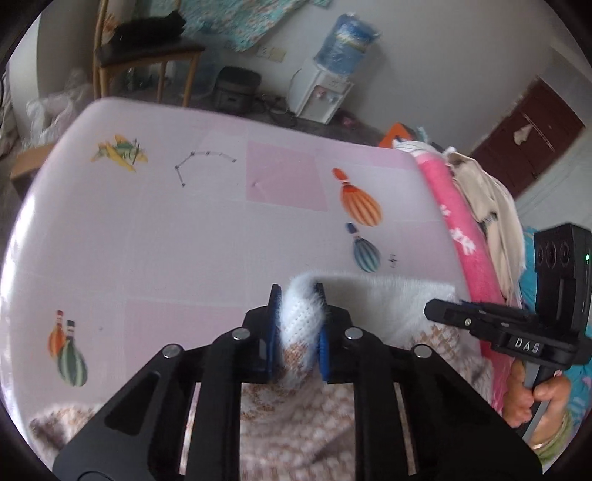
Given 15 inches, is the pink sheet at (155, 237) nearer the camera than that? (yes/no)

Yes

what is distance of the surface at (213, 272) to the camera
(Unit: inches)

In camera coordinates, the surface at (213, 272) has a depth of 6.6 inches.

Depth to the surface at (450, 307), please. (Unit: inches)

Relative to the camera, the surface at (450, 307) sits at a depth of 5.4 inches.

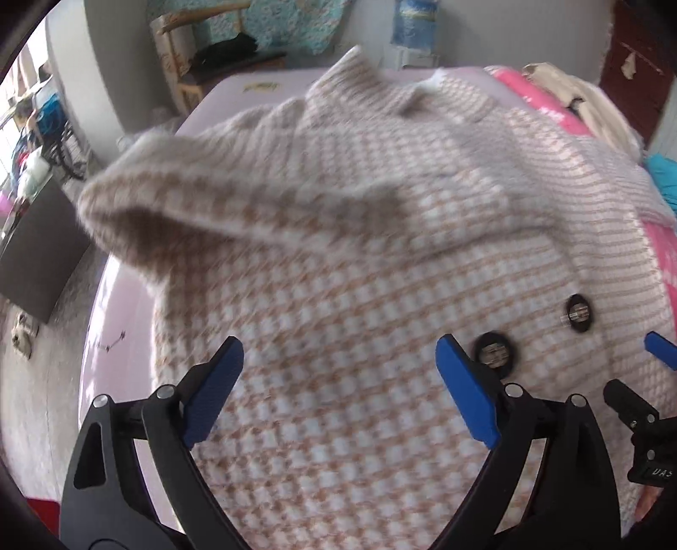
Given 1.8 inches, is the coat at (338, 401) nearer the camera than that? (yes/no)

No

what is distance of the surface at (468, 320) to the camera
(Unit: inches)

In camera coordinates, the surface at (468, 320) has a depth of 4.9 inches.

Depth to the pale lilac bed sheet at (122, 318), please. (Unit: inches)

Relative to the camera, the pale lilac bed sheet at (122, 318) sits at a depth of 5.3 inches.

